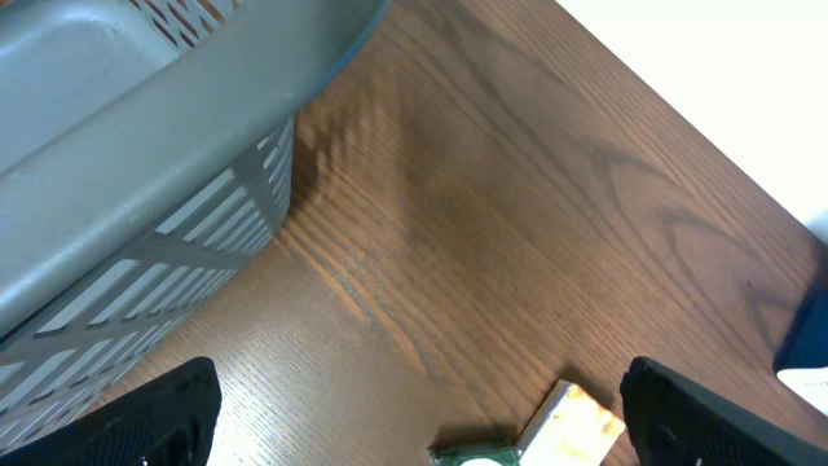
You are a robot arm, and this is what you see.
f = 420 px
- the grey basket located at (145, 180) lateral offset: 0.050 metres left
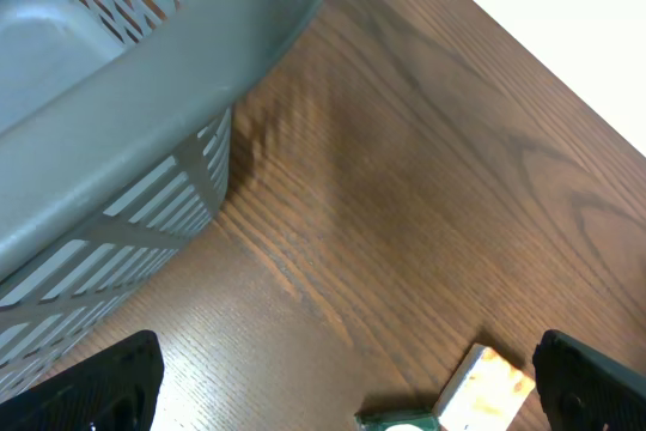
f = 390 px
- the grey basket located at (93, 162) lateral offset: 0.051 metres left
